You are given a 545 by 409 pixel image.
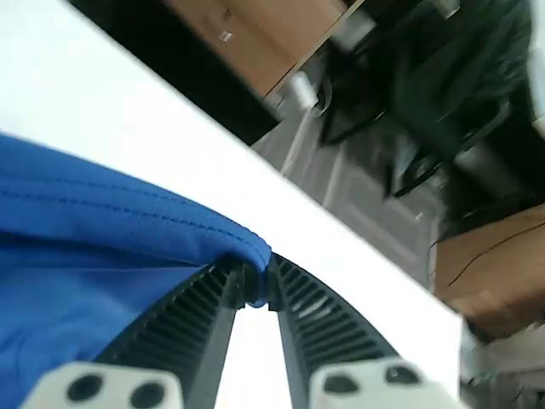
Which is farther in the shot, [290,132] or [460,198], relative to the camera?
[460,198]

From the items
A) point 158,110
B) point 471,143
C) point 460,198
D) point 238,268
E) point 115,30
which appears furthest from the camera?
point 460,198

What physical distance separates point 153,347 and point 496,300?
1.843m

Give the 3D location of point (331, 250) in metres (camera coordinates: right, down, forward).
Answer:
(0.068, 0.060, 0.504)

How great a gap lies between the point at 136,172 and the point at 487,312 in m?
1.763

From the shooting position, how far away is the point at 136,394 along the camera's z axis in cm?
7.0

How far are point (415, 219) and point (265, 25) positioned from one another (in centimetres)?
118.6

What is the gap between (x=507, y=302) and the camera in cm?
161.2

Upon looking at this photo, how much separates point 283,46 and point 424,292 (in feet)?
3.300

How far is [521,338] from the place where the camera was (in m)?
1.704

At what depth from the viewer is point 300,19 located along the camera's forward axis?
1.234 metres

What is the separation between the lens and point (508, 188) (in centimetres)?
214.8

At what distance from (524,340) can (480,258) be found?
1.298ft

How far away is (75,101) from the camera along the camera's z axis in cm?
37.5

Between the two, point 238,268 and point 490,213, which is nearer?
point 238,268

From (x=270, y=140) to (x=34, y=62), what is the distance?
1.189 meters

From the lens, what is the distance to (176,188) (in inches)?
15.92

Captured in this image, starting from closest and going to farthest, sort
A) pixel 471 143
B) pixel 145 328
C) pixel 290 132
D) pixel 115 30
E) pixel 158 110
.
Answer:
pixel 145 328, pixel 158 110, pixel 115 30, pixel 290 132, pixel 471 143

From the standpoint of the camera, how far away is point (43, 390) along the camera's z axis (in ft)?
0.226

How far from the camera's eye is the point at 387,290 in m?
0.538

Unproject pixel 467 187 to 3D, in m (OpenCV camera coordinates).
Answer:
(1.098, -0.104, 2.252)

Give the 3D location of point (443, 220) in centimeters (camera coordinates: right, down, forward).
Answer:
(89.0, 8.4, 209.9)

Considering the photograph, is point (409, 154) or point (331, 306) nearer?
point (331, 306)
